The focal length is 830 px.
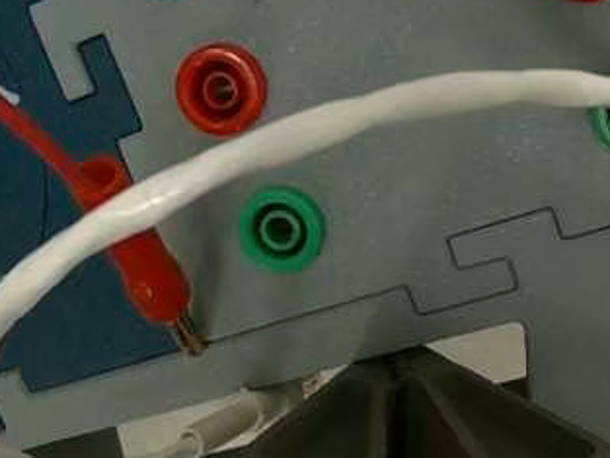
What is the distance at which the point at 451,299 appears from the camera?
12.9 centimetres

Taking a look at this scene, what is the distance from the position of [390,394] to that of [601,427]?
0.04 metres

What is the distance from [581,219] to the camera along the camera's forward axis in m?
0.12

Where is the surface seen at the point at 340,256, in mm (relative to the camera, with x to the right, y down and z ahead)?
(6, 4, 132)

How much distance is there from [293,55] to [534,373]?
62mm

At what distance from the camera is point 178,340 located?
0.14 meters

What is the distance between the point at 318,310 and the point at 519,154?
4.1cm

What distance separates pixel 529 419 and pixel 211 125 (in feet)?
0.21

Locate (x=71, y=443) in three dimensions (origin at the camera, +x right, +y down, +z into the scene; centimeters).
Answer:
(-4.4, 4.1, 15.9)

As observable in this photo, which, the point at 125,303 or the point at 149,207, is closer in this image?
the point at 149,207

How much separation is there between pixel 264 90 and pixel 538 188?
0.143 feet

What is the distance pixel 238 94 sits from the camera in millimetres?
127

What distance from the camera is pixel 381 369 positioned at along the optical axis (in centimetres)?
12.6

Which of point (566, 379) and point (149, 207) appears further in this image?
point (566, 379)

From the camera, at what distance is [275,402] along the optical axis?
143 mm

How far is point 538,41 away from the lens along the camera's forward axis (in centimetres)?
11.6

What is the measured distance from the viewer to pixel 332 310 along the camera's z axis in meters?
0.14

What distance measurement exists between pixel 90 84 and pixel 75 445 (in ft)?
0.23

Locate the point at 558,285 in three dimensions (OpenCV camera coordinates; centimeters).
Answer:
(3.9, 0.9, 12.4)

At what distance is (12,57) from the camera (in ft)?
0.45
